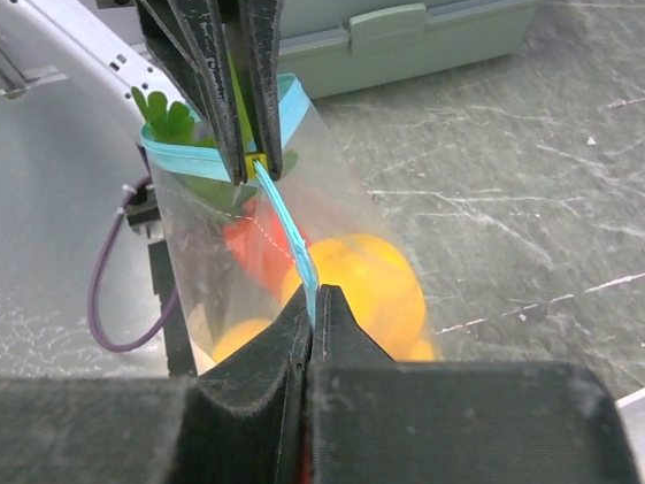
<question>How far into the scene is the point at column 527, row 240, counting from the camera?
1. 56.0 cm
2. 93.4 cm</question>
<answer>1</answer>
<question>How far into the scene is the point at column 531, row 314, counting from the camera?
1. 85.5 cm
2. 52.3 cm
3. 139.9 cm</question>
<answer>2</answer>
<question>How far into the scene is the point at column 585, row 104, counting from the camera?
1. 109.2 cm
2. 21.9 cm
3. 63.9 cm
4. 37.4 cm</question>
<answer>3</answer>
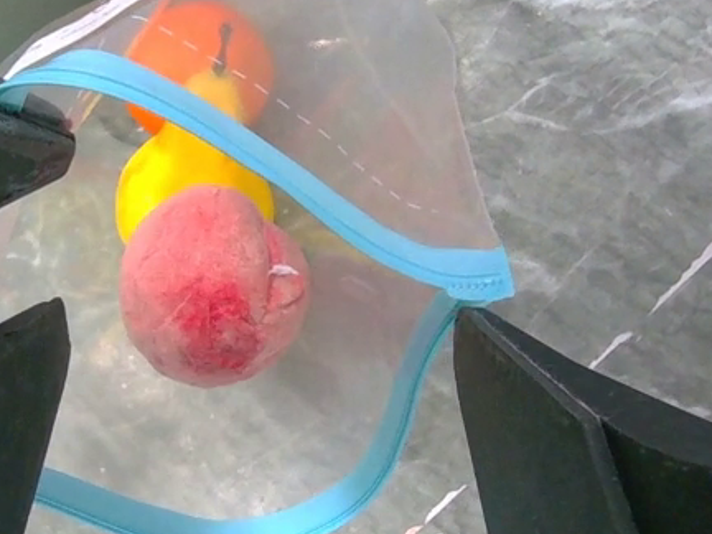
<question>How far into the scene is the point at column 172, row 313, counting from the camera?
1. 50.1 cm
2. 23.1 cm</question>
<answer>2</answer>
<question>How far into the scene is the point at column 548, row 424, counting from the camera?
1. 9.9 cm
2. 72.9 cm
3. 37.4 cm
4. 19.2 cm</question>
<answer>1</answer>
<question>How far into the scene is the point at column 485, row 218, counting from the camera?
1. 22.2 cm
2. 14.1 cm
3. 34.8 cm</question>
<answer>3</answer>
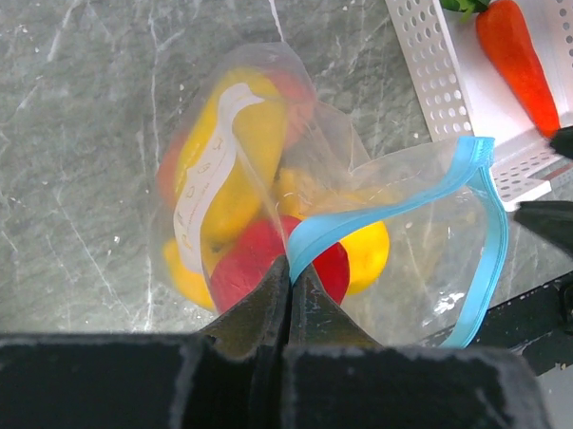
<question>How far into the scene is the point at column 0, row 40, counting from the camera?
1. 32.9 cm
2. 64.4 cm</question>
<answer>1</answer>
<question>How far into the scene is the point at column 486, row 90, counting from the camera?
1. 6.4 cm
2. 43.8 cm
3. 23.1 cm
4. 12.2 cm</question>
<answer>2</answer>
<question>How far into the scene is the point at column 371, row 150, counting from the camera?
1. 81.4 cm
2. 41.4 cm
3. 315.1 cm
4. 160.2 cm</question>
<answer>2</answer>
